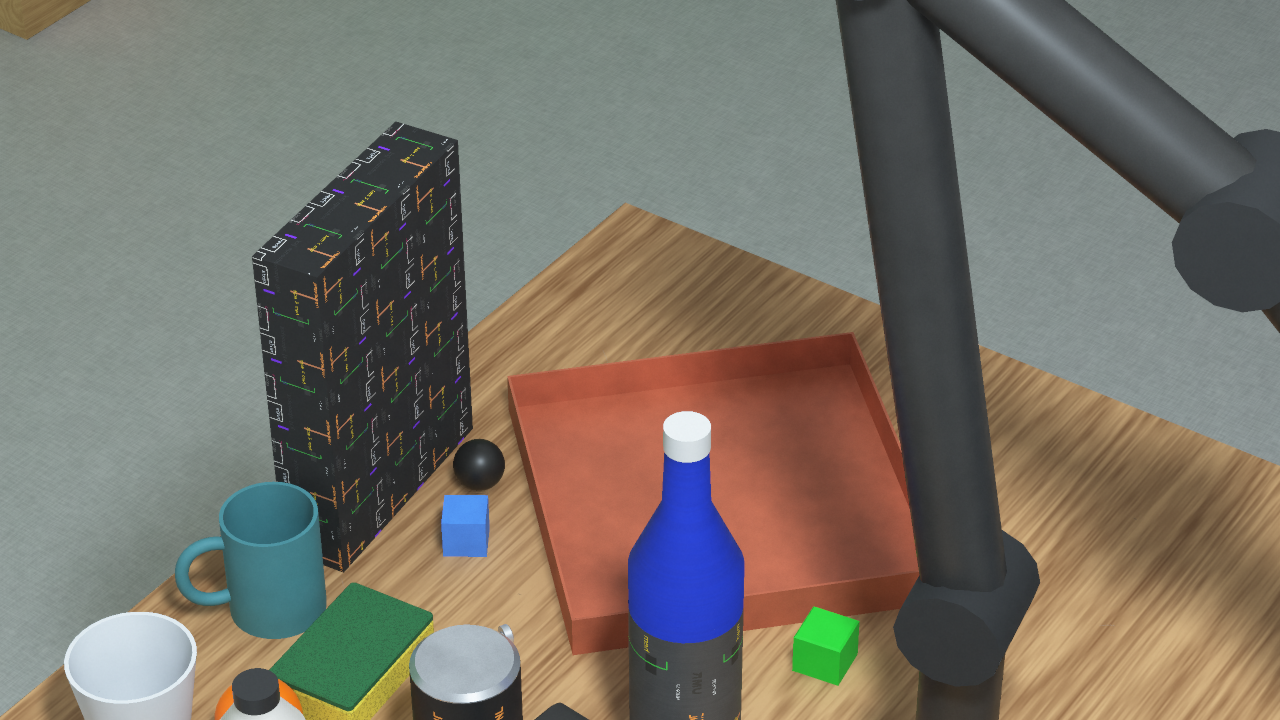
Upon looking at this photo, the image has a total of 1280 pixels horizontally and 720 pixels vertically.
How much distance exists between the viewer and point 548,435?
2.297 metres

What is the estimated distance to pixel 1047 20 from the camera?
5.168 feet

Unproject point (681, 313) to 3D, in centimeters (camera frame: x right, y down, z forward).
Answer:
(3.4, -3.8, 242.4)

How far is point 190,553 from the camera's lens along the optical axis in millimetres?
2086

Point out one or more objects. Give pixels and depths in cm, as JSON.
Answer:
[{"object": "sponge", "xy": [353, 654], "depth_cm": 206.1}]

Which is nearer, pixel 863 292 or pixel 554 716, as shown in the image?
pixel 554 716

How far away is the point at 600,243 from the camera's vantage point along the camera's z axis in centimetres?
250.2

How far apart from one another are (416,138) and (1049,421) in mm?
557

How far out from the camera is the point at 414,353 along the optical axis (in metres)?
2.175

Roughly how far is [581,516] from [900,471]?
0.246 m

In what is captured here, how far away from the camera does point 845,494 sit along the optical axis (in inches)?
88.17

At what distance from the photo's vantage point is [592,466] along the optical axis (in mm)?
2267

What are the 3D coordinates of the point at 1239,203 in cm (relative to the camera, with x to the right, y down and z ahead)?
(32.1, -8.4, 156.8)

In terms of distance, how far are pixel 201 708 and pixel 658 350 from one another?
1.707 feet

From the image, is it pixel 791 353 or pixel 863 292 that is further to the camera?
pixel 863 292

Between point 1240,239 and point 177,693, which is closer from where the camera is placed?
point 1240,239

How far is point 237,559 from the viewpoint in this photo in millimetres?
2083

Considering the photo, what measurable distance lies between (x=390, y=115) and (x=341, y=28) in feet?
0.833
